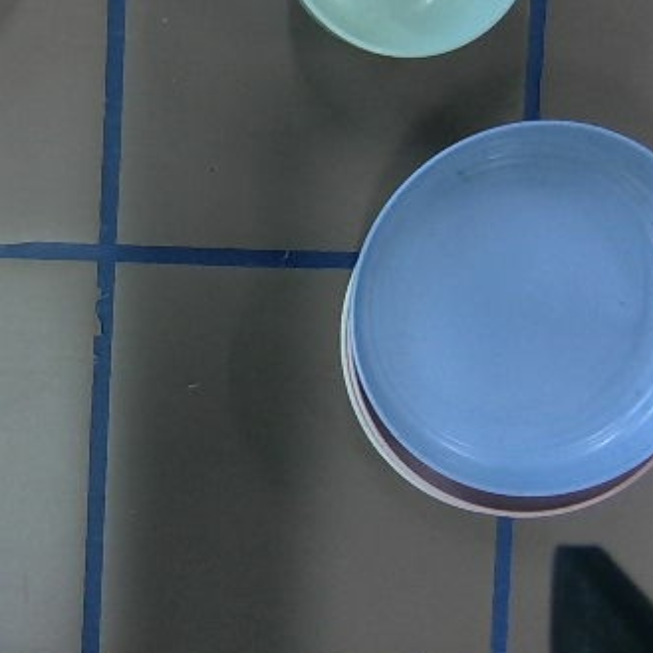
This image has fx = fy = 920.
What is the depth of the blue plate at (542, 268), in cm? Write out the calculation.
Actual size ≈ 21.2 cm
Opposite edges: (539, 122), (539, 495)
Size in pixels = 495 − 122 = 373 px
Depth = focal length × actual size / size in pixels = 920 × 21.2 / 373 = 52.3 cm
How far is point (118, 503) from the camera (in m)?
0.527
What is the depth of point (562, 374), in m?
0.536
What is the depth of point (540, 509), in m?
0.516
